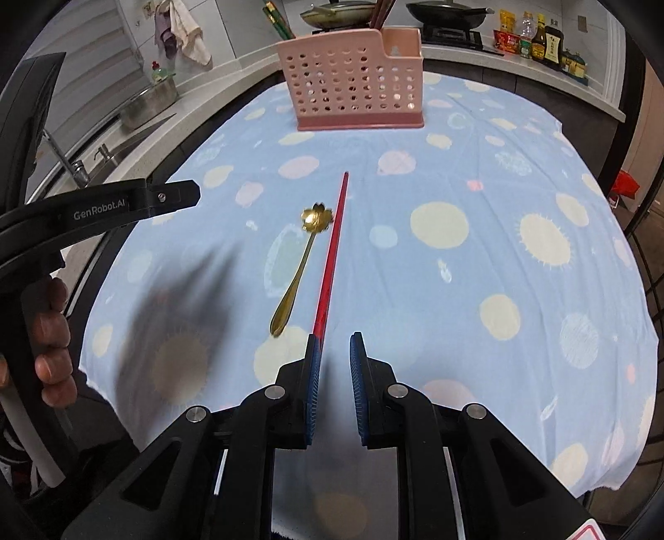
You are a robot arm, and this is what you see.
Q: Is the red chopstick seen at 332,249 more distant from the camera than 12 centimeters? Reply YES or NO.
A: YES
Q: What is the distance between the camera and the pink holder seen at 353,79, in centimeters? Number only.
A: 25.4
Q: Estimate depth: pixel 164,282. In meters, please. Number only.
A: 0.222
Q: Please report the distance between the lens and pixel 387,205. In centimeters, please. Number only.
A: 22.1
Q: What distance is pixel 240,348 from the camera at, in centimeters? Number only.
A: 17.2
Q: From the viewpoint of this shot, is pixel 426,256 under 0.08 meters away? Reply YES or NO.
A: NO
